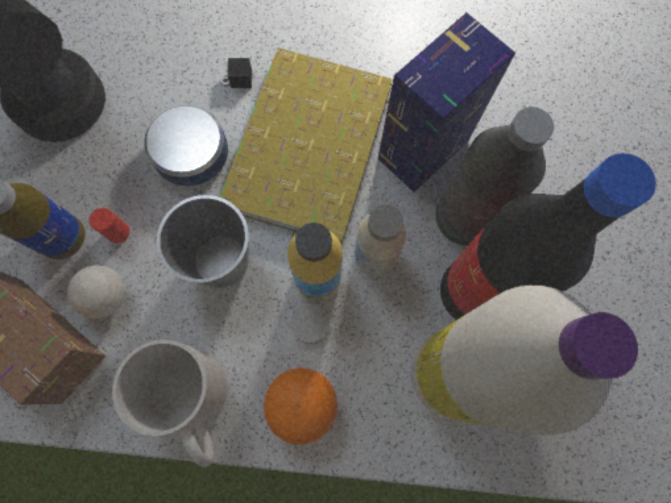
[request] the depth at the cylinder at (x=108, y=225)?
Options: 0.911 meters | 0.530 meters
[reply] 0.530 meters
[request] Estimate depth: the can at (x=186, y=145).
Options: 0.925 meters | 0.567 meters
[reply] 0.567 meters
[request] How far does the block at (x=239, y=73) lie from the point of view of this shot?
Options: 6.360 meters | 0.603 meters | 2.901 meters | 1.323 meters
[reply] 0.603 meters
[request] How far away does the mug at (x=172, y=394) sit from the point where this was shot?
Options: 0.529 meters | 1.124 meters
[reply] 0.529 meters
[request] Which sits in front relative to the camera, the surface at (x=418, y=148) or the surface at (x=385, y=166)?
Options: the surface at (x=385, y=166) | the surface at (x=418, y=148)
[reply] the surface at (x=418, y=148)
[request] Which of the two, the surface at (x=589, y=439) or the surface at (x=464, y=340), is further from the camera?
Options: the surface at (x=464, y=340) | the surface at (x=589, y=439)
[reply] the surface at (x=589, y=439)
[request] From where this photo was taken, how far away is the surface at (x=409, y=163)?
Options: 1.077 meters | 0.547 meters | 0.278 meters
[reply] 0.547 meters
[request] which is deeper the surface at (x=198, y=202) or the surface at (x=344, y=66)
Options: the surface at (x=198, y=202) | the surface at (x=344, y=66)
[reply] the surface at (x=344, y=66)
